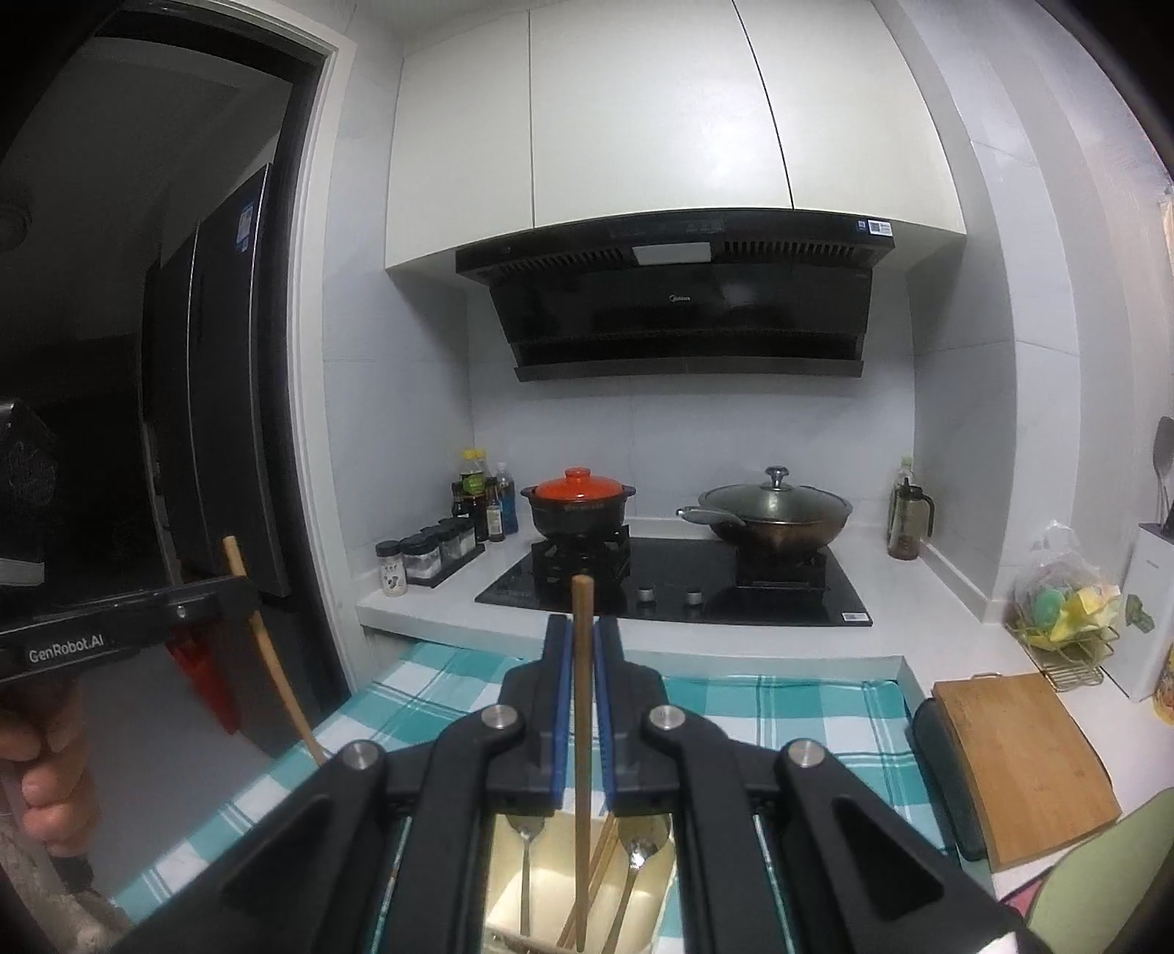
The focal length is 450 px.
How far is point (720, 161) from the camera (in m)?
0.622
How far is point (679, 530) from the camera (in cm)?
118.7
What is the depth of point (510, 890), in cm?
31.3
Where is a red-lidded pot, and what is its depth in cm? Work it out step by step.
Pixel: (577, 505)
Endpoints: (529, 503), (625, 499)
Size in the image = sqrt((625 - 529)^2 + (503 - 499)^2) = 96 px
Actual size ≈ 20.4 cm
Depth = focal length * actual size / size in the image = 450 * 20.4 / 96 = 95.6 cm
